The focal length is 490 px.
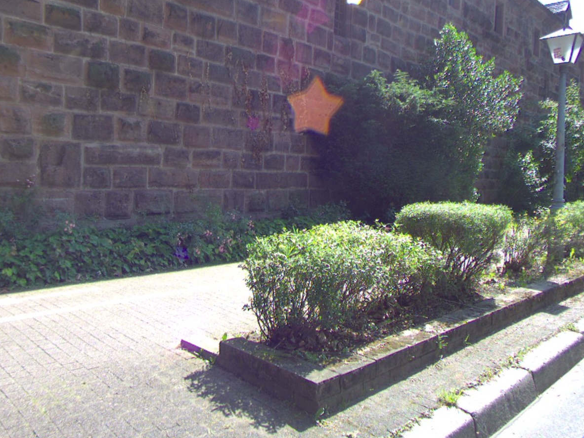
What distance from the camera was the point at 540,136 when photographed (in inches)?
792

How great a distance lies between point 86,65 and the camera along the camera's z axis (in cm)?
706

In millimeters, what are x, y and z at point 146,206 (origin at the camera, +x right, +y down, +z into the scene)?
(-2477, -197, 8069)

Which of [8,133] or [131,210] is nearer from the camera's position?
[8,133]

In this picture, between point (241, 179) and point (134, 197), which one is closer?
point (134, 197)

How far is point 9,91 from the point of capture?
20.3 ft

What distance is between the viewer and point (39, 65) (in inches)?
254

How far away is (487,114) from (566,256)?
574 cm

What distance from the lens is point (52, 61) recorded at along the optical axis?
661 centimetres

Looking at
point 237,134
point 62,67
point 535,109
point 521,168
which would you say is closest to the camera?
point 62,67

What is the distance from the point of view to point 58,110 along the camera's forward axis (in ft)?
22.2

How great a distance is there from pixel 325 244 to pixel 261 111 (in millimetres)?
2945

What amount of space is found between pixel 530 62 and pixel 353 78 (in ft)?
43.3

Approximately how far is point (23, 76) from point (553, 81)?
81.2 feet

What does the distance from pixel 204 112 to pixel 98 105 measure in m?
2.22

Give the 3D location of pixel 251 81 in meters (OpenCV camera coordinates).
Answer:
(-0.82, -2.67, 9.77)

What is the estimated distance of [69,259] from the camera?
5.76 meters

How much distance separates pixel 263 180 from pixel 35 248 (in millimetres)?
5445

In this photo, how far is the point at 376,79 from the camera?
10.9m

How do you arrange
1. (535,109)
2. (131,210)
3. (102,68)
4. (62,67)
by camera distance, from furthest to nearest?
1. (535,109)
2. (131,210)
3. (102,68)
4. (62,67)

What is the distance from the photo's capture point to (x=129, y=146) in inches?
306

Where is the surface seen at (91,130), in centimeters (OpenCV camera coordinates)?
(-310, -132, 718)

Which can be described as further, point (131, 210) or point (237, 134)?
point (237, 134)
